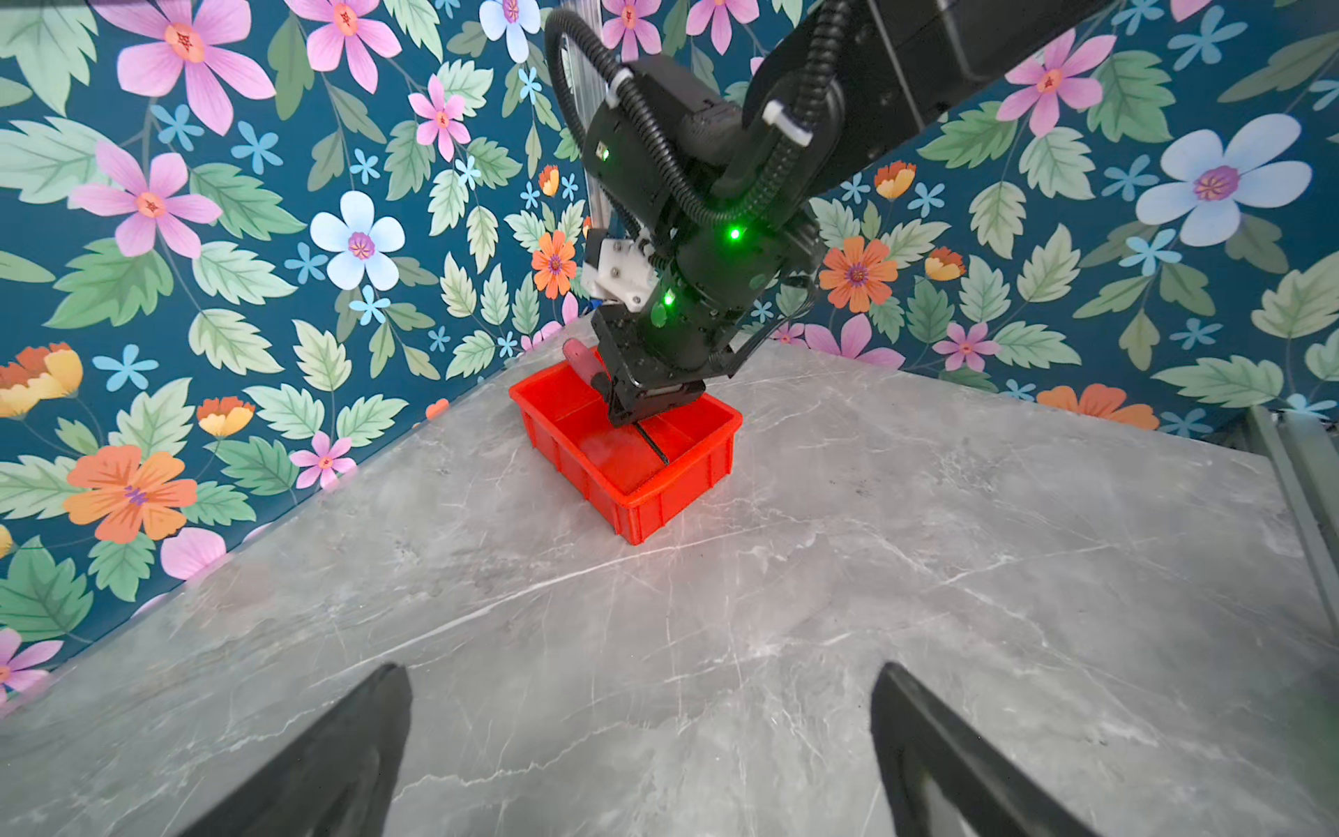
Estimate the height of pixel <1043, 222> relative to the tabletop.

134 millimeters.

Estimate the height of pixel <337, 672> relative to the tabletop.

0 millimeters.

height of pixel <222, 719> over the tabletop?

0 millimeters.

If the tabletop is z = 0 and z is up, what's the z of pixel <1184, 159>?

187 millimeters.

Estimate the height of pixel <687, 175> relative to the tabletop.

249 millimeters.

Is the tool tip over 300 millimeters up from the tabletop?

No.

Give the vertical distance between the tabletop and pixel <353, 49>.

320 millimeters.

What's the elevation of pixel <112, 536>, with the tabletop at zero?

50 millimeters.

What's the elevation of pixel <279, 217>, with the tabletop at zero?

217 millimeters.

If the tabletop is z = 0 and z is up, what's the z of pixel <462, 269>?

116 millimeters.

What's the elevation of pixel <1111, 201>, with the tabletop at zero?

155 millimeters.

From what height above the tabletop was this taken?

306 millimeters.

